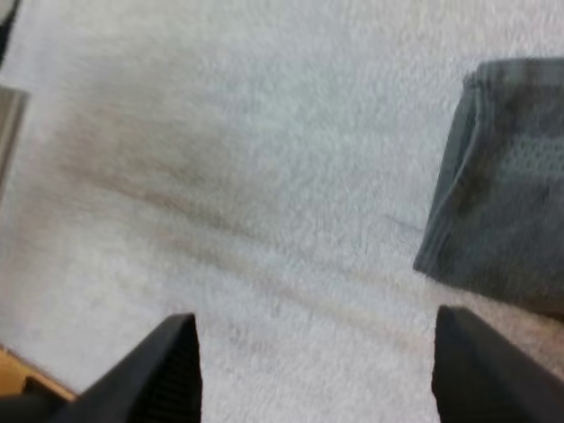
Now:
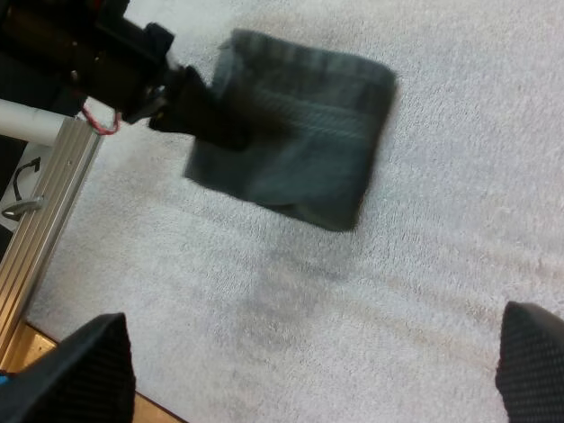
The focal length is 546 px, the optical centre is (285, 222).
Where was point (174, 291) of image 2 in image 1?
[122, 289]
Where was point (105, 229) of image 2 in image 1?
[40, 217]
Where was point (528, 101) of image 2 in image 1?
[519, 47]
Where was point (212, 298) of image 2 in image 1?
[164, 296]
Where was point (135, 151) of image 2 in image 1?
[63, 123]
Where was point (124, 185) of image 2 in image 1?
[55, 165]
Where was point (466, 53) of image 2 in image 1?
out of view
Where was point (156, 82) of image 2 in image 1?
moved
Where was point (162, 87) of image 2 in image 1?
moved
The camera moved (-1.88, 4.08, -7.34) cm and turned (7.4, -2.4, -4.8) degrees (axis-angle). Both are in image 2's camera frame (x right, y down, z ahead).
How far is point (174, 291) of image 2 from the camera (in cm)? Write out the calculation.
Match in image 1: (122, 289)
Lens distortion: small
Corrected for the turn = (122, 289) rotated by (-7.4, 2.4, 4.8) degrees = (135, 348)
Parallax in y = 348 - 291 = 57 px
Pixels from centre = 348 - 222 = 126 px
Depth = (focal length × move down - pixels from centre × move ahead) / parallax = (546 × 4.08 - 126 × (-7.34)) / 57 = (2227.68 - (-924.84)) / 57 = 3152.52 / 57 = 55.3 cm
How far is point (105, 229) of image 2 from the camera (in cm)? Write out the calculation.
Match in image 1: (40, 217)
Lens distortion: small
Corrected for the turn = (40, 217) rotated by (-7.4, 2.4, 4.8) degrees = (64, 268)
Parallax in x = 64 - 105 = -41 px
Pixels from centre = 64 - 285 = -221 px
Depth = (focal length × move right - pixels from centre × move ahead) / parallax = (546 × (-1.88) - (-221) × (-7.34)) / (-41) = (-1026.48 - 1622.14) / (-41) = -2648.62 / (-41) = 64.6 cm
